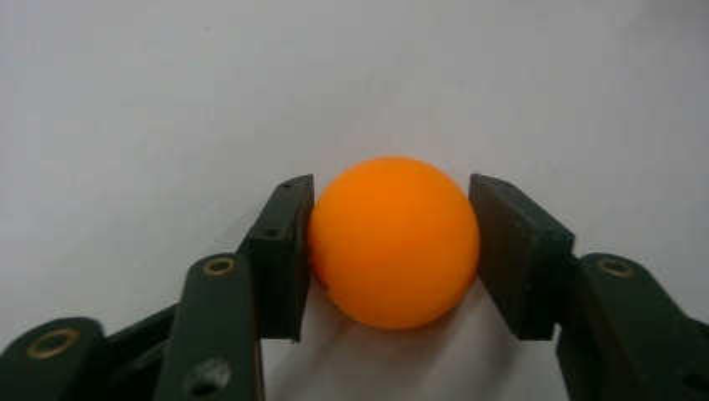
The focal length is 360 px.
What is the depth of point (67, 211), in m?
0.113
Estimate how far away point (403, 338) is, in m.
0.096
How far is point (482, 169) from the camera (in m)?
0.120
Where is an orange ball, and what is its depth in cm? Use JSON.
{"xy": [393, 243], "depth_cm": 7.6}
